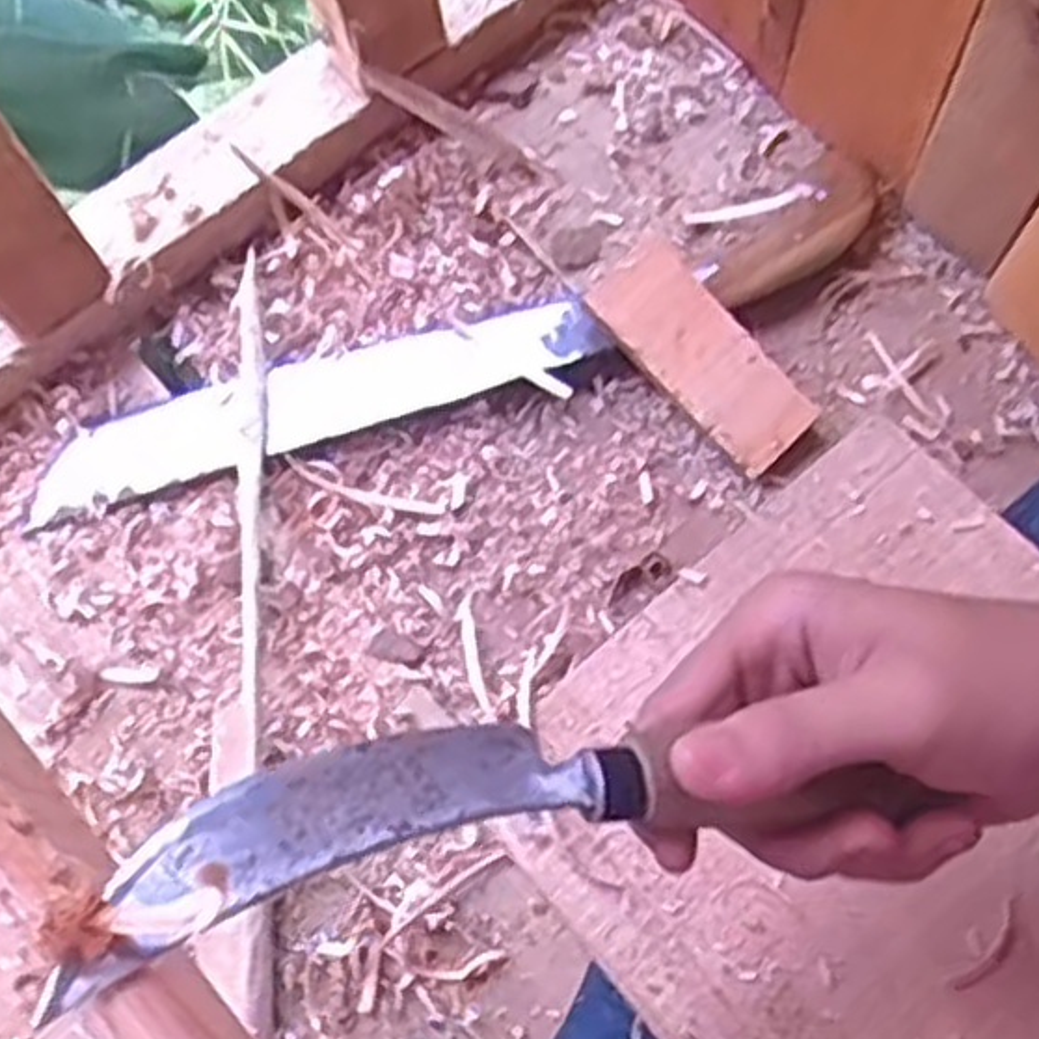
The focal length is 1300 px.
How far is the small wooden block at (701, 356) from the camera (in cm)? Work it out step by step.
Endpoints: (616, 262), (785, 455)
Physical size ≈ 12.1 cm
Apparent size = √((785 - 616)² + (455 - 262)²) = 257 px
Depth = focal length · physical size / apparent size = 1300 · 12.1 / 257 = 61.2 cm
